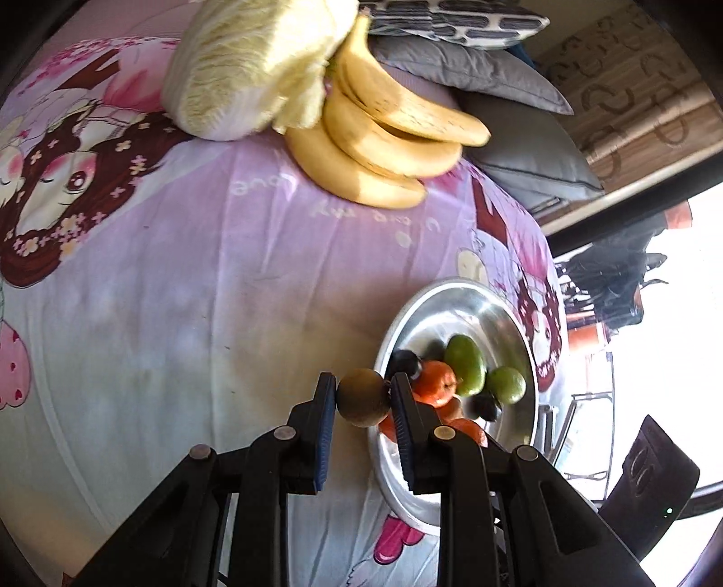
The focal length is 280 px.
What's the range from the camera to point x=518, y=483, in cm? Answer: 5.6
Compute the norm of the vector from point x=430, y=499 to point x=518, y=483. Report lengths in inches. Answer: 7.3
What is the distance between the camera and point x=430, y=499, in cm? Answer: 19.7
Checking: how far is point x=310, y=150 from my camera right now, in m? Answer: 0.191
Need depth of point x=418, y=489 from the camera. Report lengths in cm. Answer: 6.6
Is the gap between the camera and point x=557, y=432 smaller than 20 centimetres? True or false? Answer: False
